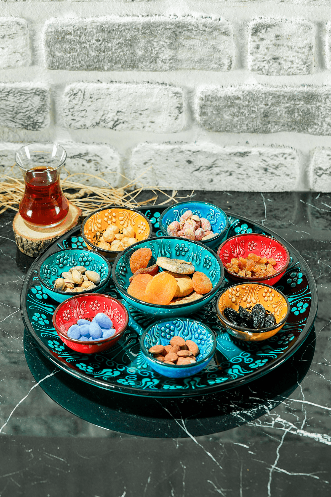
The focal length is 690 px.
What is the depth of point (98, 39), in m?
0.877
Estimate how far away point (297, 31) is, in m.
0.867
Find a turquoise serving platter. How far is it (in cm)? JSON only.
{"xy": [130, 354], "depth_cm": 69.2}
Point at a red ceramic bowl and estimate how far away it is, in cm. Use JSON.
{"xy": [88, 313], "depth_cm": 71.9}
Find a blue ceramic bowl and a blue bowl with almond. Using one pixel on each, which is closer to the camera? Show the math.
Blue ceramic bowl: pixel (171, 251), depth: about 80.0 cm
Blue bowl with almond: pixel (180, 341), depth: about 67.3 cm
Depths: 67.3 < 80.0
Answer: blue bowl with almond
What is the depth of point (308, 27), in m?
0.866
